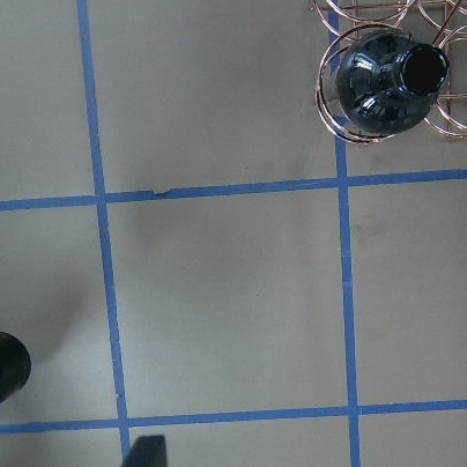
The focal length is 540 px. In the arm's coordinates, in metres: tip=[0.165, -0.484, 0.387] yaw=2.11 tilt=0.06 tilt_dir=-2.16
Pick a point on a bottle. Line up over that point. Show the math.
Bottle: at (391, 102)
Where the gripper would land: (309, 279)
Error right in the image ≈ 0.054 m
Error up in the image ≈ 0.139 m
Image right, in the arm's axes = (cos(yaw), sin(yaw)) = (cos(2.11), sin(2.11)) = (-0.513, 0.858)
Image up, in the arm's axes = (-sin(yaw), cos(yaw)) = (-0.858, -0.513)
Move = error right × image right + error up × image up = 0.054 × (-0.513, 0.858) + 0.139 × (-0.858, -0.513) = (-0.147, -0.025) m
New position = tip + move = (0.165, -0.484) + (-0.147, -0.025) = (0.018, -0.509) m
Length of the move = √((-0.147)² + (-0.025)²) = 0.149 m
Lined up to begin with (within 0.02 m)? 0.149 ≥ 0.02, so no
